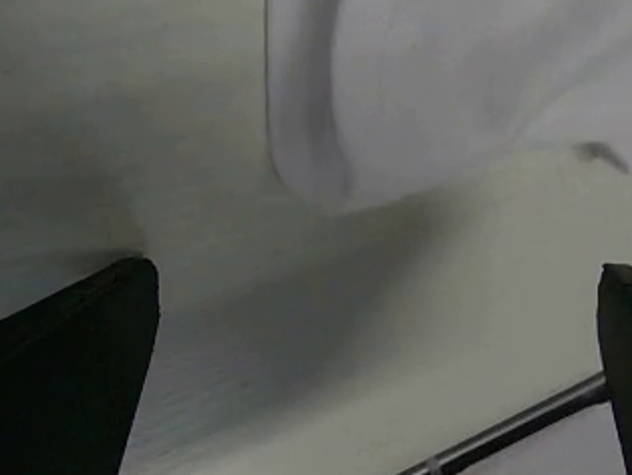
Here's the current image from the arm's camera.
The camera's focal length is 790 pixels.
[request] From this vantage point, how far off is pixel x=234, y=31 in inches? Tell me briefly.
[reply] I'd estimate 5.2 inches.
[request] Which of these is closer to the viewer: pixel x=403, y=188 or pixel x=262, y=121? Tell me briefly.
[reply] Should be pixel x=262, y=121.
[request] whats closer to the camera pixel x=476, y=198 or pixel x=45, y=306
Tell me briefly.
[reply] pixel x=45, y=306
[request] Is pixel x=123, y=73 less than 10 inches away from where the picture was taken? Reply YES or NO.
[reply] YES
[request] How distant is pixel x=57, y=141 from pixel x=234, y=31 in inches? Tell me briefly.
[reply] My estimate is 1.3 inches.
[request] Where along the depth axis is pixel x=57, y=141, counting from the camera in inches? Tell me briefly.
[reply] About 5.2 inches from the camera.
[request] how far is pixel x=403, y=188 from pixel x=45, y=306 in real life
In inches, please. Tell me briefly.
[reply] Roughly 3.1 inches.
